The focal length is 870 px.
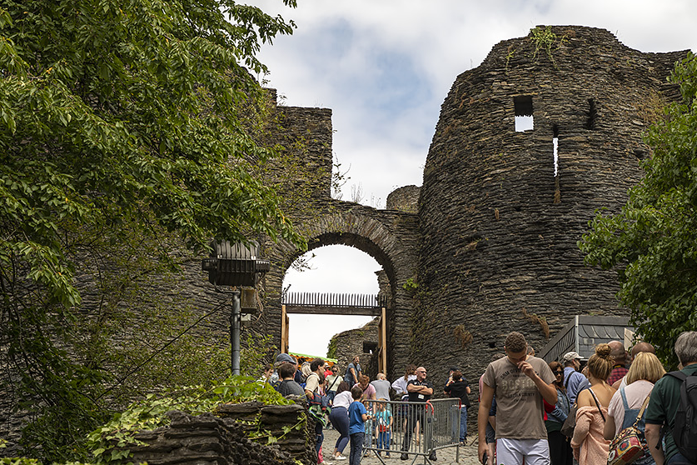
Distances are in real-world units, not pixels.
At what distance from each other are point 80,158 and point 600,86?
19269mm

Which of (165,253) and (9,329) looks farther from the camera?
(165,253)

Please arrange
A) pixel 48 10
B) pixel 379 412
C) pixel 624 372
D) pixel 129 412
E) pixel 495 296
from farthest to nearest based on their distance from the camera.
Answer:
1. pixel 495 296
2. pixel 379 412
3. pixel 48 10
4. pixel 624 372
5. pixel 129 412

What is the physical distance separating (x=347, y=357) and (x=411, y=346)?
10883 mm

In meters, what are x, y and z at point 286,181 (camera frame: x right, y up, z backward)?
(-1.52, 1.26, -21.66)

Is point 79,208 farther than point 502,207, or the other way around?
point 502,207

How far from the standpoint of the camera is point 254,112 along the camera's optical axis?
2061 centimetres

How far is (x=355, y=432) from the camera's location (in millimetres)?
13437

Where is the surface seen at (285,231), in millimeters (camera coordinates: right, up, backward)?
(-828, 12, -11477)

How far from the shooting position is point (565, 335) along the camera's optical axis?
20197 mm

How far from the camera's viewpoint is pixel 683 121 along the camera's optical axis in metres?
11.9

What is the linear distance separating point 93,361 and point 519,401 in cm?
677

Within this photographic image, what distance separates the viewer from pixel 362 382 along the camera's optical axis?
18.3 m

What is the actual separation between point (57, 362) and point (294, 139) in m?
17.2

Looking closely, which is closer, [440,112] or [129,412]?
[129,412]

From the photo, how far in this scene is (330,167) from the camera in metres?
27.5

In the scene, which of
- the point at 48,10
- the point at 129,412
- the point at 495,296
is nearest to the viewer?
the point at 129,412

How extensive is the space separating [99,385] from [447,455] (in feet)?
27.5

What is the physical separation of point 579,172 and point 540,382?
18.7 metres

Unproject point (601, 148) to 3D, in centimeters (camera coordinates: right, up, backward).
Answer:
(723, 239, -2461)

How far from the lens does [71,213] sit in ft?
27.1

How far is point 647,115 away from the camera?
83.1 ft

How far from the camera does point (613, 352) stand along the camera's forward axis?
7797 mm
